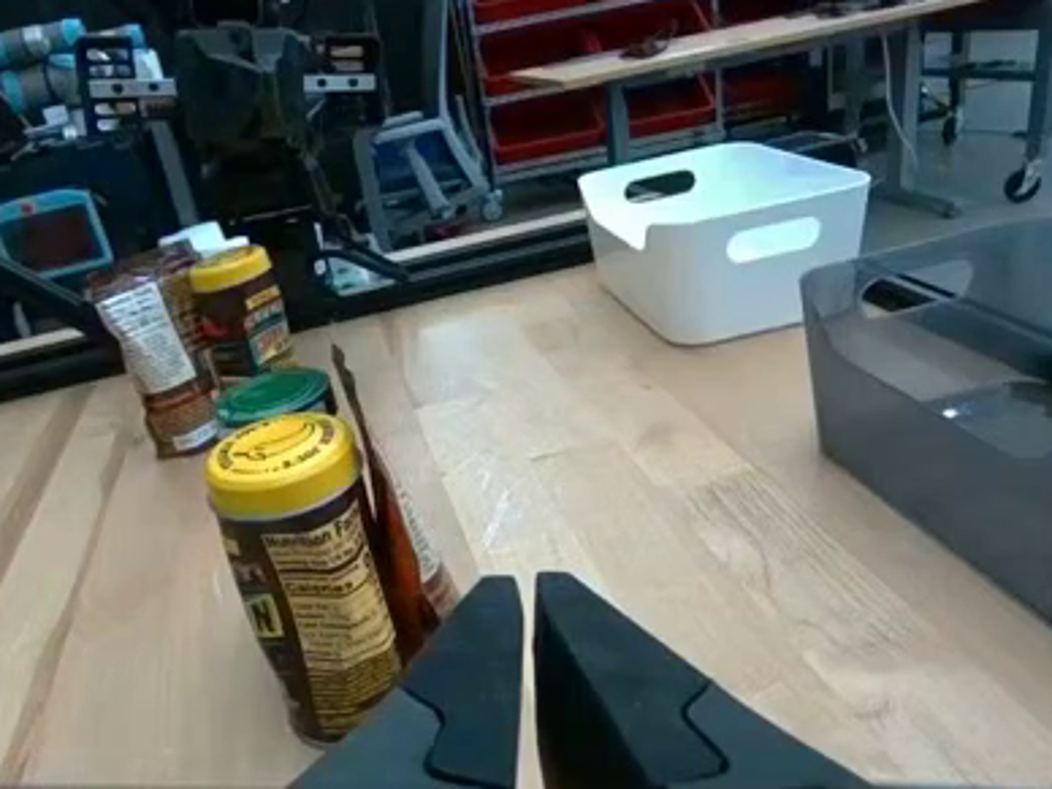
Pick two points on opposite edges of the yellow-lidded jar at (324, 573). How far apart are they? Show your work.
Actual size ≈ 4.4 cm
Opposite edges: (242, 597), (372, 559)
Apparent size = √((372 - 242)² + (597 - 559)²) = 135 px
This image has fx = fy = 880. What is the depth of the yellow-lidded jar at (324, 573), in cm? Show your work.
Distance from the camera = focal length × actual size / apparent size = 880 × 4.4 / 135 = 28.7 cm
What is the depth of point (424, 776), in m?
0.059
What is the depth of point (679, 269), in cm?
52.5
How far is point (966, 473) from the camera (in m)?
0.309
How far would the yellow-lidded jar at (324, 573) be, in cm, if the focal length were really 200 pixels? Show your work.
Distance from the camera = focal length × actual size / apparent size = 200 × 4.4 / 135 = 6.5 cm
